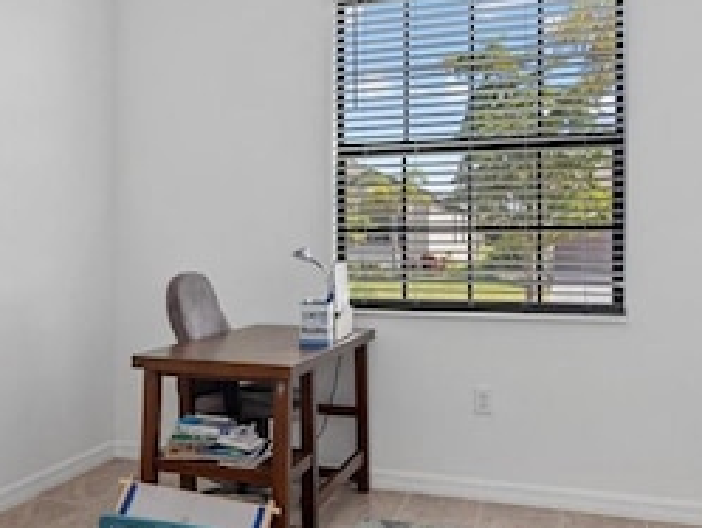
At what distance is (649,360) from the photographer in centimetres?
342

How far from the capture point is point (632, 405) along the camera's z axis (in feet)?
11.3

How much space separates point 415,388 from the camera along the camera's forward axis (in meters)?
3.64

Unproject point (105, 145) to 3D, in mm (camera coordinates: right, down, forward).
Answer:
(-1244, -595, 3912)

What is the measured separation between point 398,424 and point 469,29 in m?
1.75

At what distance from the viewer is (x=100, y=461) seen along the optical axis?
12.7 ft

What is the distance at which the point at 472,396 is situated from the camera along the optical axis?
3.57 metres

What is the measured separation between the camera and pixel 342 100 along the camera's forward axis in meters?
3.72

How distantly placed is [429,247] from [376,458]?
0.97 metres

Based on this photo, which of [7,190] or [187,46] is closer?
[7,190]

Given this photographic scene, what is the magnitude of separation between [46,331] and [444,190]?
1.87 metres

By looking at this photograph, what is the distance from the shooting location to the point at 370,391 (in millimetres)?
3689

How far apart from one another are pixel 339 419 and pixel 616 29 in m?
2.02

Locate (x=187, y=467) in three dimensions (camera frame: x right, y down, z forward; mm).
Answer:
(-559, 677, 2662)

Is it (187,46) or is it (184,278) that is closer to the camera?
(184,278)

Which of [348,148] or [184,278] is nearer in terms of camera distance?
[184,278]

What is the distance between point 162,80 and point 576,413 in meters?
2.43

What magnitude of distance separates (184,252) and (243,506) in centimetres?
171

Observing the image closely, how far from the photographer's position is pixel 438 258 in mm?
3644

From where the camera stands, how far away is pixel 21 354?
3.28 m

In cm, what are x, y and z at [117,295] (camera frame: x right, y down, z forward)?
(-121, 16, 400)
